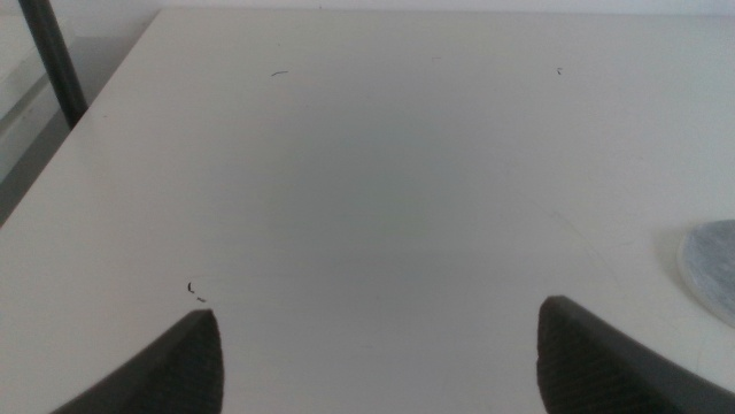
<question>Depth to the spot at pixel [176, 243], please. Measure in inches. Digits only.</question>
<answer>11.8</answer>
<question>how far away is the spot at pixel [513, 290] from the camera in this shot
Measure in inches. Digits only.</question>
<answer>10.9</answer>
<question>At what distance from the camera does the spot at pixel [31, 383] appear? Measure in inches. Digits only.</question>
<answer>9.1</answer>
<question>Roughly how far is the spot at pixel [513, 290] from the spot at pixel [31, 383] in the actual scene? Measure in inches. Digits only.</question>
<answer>9.2</answer>
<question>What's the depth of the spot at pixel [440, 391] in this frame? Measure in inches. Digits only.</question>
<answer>9.1</answer>
